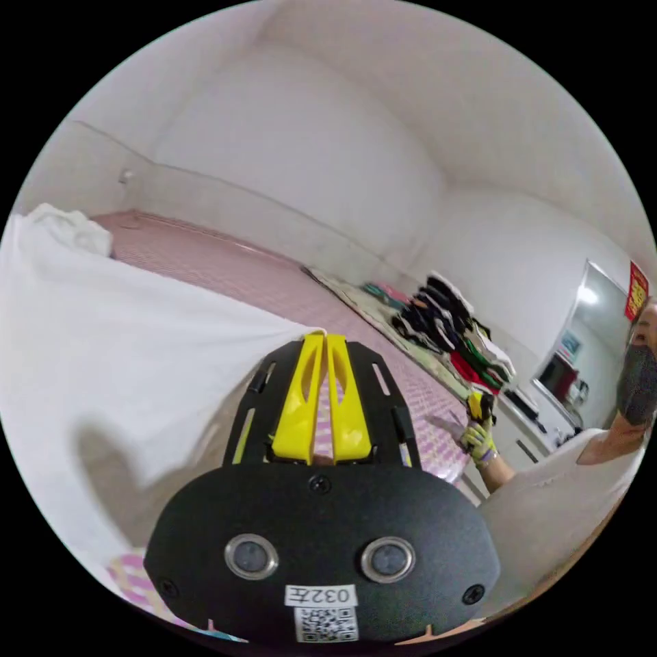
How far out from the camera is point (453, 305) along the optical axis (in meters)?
1.136
